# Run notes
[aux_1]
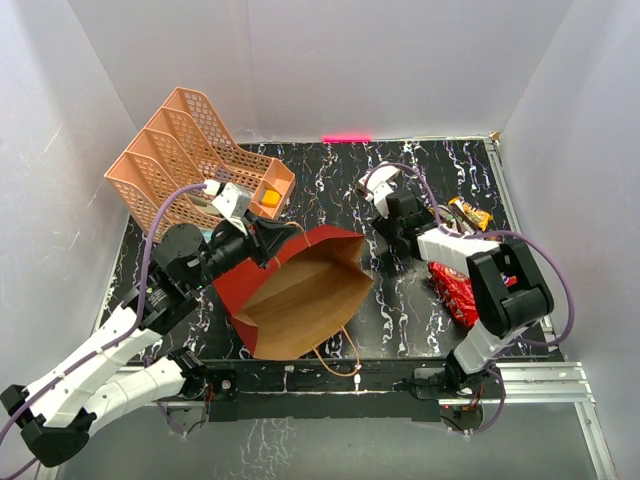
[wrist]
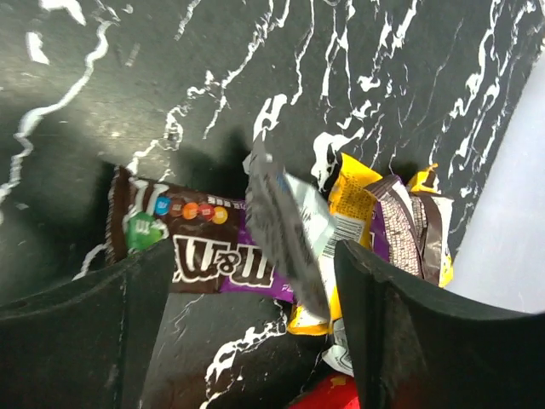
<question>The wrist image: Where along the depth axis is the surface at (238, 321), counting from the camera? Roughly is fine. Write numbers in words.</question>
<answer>two hundred thirteen millimetres</answer>
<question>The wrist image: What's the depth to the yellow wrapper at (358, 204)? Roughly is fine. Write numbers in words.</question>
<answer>two hundred twenty-two millimetres</answer>
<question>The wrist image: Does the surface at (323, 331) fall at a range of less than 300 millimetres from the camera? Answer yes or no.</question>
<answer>yes</answer>
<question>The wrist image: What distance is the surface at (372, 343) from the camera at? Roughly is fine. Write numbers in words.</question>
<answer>one hundred millimetres</answer>
